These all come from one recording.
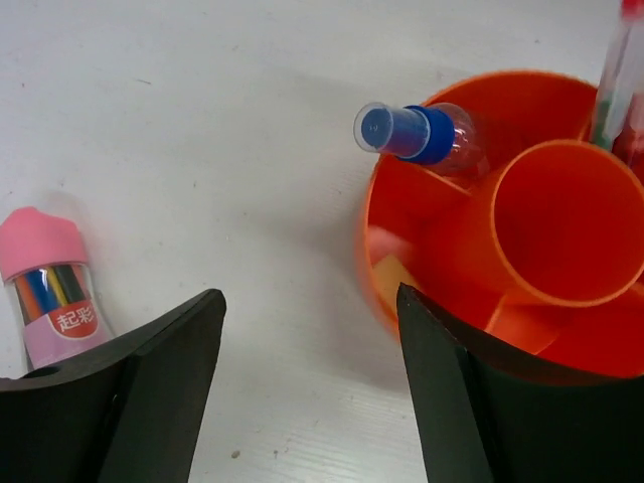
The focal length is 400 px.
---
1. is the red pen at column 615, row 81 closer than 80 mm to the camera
no
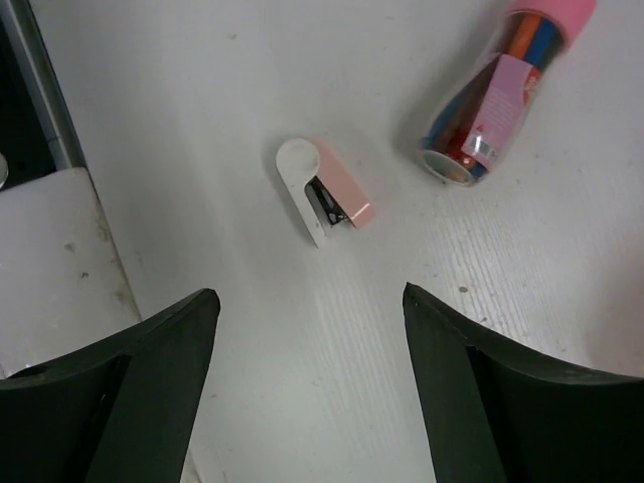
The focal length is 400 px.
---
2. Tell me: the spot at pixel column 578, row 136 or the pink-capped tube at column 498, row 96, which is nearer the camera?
the pink-capped tube at column 498, row 96
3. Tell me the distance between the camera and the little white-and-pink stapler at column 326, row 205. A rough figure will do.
approximately 236 mm
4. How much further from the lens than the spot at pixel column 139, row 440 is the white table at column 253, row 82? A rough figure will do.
approximately 162 mm
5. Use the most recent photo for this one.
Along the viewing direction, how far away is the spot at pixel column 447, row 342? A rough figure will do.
approximately 97 mm
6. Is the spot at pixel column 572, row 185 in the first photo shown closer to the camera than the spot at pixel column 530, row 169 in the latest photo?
yes
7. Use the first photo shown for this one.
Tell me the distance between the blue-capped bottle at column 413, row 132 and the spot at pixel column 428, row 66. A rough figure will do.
approximately 165 mm
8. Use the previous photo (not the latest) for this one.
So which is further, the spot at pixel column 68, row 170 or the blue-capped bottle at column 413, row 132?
the spot at pixel column 68, row 170
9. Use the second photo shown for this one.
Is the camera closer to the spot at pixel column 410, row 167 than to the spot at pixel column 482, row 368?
no
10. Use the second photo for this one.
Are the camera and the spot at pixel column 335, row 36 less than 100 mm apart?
no
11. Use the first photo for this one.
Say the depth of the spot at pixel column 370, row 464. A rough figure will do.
approximately 242 mm
